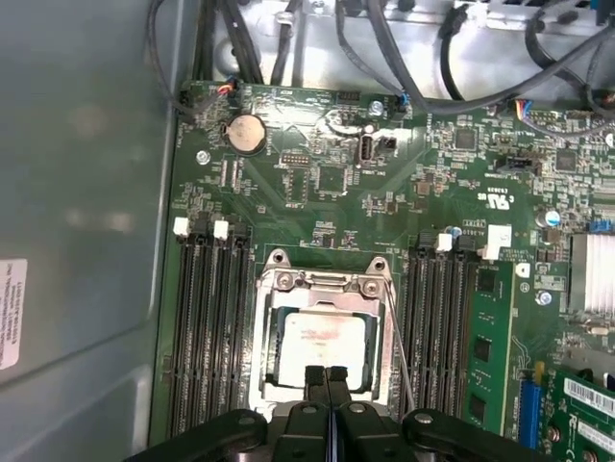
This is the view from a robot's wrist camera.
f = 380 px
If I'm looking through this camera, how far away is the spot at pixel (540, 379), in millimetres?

198

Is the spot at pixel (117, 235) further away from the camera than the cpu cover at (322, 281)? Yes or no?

No

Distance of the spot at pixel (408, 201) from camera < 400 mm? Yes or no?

Yes

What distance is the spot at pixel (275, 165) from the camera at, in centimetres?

21.3

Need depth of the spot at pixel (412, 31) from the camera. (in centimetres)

22.9

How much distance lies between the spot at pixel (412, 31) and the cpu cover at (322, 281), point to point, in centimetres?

16.0

